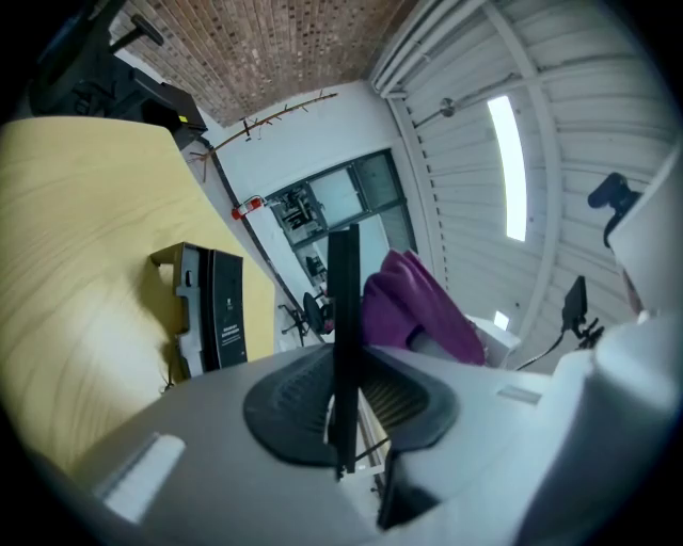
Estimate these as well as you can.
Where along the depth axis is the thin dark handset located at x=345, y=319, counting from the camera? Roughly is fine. About 4 inches
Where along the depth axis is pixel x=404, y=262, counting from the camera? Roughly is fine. About 5 inches
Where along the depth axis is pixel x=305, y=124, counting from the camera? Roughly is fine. About 67 inches
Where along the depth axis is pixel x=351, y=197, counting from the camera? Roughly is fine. About 99 inches
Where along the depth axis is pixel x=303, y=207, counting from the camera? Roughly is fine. About 94 inches
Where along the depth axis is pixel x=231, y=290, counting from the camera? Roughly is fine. About 9 inches
